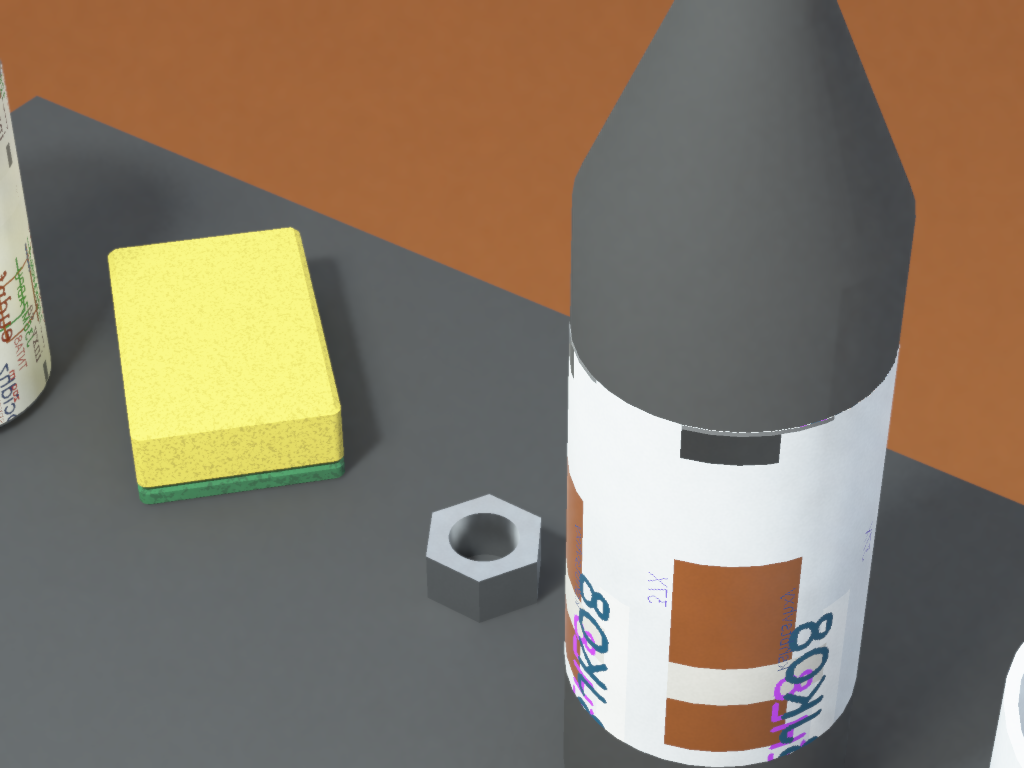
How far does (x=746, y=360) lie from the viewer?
0.50 meters

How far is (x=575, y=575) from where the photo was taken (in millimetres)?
576

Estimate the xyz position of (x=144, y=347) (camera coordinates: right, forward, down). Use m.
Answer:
(-0.115, 0.730, -0.011)

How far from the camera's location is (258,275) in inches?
29.88

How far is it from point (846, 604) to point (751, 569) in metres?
0.04

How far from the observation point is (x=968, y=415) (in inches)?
82.19

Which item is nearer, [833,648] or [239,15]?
[833,648]

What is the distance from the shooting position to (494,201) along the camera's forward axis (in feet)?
7.69

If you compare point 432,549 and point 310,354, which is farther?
point 310,354

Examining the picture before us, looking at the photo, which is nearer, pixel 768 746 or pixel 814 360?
pixel 814 360

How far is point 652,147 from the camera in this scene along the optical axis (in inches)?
19.32

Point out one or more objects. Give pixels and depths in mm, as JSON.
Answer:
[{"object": "nut", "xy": [488, 579], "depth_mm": 668}]

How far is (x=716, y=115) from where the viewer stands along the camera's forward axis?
0.48 meters

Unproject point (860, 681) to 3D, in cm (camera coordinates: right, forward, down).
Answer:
(9.8, 65.9, 8.4)

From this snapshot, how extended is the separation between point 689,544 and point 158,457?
0.735 ft

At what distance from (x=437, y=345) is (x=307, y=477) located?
0.08 metres

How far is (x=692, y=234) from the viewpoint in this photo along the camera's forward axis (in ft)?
1.60

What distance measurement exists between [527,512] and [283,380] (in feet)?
0.29
